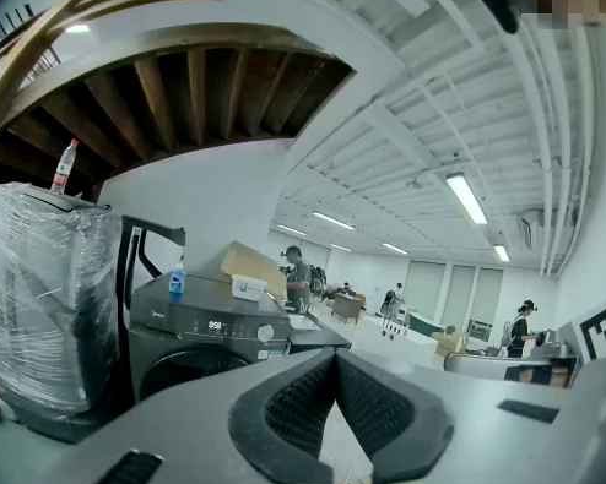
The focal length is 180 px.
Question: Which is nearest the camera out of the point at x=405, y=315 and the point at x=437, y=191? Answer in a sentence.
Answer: Of the point at x=437, y=191 and the point at x=405, y=315, the one nearer the lens is the point at x=437, y=191.

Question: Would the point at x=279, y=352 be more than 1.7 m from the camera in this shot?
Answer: nope

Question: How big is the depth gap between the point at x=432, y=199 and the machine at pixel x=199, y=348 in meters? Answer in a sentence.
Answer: The front-to-back separation from the machine at pixel x=199, y=348 back to the point at x=432, y=199 is 1.95 m.

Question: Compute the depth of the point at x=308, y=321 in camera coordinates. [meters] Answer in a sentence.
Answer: In this image, the depth of the point at x=308, y=321 is roughly 1.72 m.

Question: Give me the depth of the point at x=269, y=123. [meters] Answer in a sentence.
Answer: The point at x=269, y=123 lies at roughly 1.82 m from the camera.

